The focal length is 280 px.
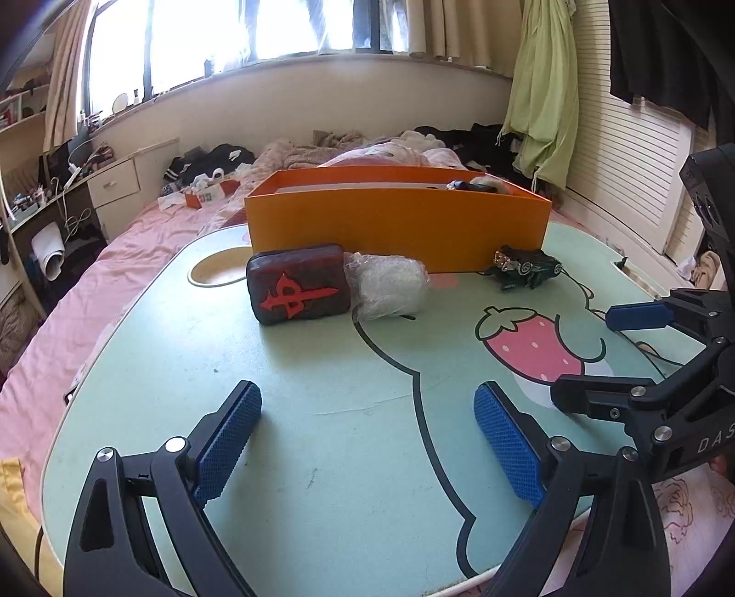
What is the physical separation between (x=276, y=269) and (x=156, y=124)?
152.9 cm

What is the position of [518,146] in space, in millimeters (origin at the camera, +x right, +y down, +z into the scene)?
(626, -659, 878)

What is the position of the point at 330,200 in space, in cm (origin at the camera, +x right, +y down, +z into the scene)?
(-2.1, -6.9, 16.9)

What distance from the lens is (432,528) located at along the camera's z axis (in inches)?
2.96

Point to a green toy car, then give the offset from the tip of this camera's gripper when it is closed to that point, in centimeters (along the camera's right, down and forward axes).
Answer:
(528, 267), offset (12.5, -6.6, 5.5)

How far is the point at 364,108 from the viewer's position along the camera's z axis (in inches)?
41.00

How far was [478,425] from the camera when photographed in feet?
0.36

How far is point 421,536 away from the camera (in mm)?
73

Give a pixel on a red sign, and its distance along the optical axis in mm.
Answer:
(293, 287), 154 mm

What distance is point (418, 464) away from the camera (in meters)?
0.10

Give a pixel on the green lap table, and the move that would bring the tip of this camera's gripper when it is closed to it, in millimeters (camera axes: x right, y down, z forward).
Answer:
(322, 436), offset (-17, 18, -23)

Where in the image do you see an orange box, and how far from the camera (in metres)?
(395, 225), 0.187 metres

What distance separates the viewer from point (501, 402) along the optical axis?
92 mm

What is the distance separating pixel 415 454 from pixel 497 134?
4.405ft

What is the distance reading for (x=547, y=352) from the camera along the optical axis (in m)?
0.14

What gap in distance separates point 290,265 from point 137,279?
625 mm

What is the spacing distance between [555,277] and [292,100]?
129.4 centimetres

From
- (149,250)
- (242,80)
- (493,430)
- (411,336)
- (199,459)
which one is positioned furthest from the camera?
(242,80)

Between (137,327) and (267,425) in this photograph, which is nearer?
(267,425)

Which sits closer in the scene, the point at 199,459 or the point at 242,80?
the point at 199,459

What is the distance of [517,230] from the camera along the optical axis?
0.643 feet
